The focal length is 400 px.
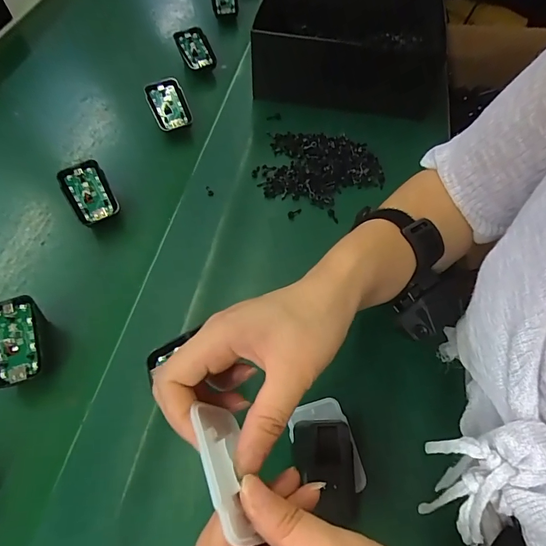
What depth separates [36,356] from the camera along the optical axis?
32.7 cm

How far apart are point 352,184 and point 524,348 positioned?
0.30 m

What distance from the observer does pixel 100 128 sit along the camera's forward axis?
1.688 feet

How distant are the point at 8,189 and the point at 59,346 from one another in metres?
1.21

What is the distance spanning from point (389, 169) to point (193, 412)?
46.9 cm

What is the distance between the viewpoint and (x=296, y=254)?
0.42 meters

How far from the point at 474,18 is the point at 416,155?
18.79 inches

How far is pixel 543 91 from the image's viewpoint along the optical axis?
23.0 cm

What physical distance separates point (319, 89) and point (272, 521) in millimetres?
533

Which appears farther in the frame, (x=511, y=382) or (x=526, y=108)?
(x=526, y=108)

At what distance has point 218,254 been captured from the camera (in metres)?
0.41

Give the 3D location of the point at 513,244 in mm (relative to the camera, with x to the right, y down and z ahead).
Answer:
(132, -16, 216)

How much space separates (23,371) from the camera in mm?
321

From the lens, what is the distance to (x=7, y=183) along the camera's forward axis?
1.29 m

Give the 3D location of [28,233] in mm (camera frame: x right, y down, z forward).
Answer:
(-253, -41, 423)

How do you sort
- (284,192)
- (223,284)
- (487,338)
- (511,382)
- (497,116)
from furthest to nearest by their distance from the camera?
(284,192), (223,284), (497,116), (487,338), (511,382)

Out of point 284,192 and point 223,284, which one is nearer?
point 223,284

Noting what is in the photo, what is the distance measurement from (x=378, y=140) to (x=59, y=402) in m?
0.47

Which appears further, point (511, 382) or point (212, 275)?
point (212, 275)

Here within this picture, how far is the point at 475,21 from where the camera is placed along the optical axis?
0.81 meters

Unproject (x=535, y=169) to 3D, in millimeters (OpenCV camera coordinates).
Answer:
(166, -65, 250)

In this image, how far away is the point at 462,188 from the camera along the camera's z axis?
30.4 cm

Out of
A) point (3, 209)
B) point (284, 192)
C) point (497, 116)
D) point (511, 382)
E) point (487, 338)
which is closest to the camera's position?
point (511, 382)
